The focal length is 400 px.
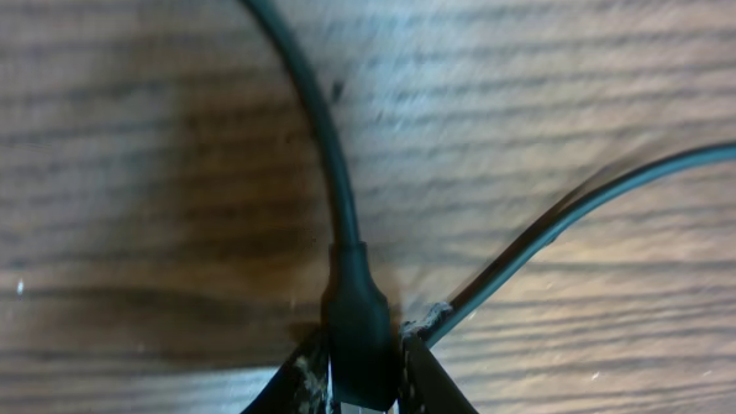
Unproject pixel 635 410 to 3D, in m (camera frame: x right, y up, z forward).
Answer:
(0.083, -0.063, 0.122)

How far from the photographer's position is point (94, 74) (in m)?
0.08

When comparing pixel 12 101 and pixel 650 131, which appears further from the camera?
pixel 650 131

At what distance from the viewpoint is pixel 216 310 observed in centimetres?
9.0

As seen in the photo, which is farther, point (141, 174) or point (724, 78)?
point (724, 78)

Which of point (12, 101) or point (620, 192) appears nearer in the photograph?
point (12, 101)

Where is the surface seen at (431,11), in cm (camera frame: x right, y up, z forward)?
(1.3, 4.1, 8.5)

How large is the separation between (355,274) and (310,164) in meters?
0.03

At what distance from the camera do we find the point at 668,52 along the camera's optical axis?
0.10 metres

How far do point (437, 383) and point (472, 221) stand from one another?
4.2cm

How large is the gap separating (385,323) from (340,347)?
0.039ft

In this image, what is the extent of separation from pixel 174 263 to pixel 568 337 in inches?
4.08

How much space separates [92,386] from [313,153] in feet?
0.23

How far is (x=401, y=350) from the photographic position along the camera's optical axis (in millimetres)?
99

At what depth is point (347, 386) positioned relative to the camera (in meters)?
0.09

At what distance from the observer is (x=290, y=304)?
0.09m

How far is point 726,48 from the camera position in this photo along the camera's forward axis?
100 mm

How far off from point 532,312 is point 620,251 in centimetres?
2.9

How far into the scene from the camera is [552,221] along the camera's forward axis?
101mm

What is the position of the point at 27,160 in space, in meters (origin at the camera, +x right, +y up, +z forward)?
(-0.065, 0.009, 0.076)

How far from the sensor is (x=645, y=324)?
0.378 ft
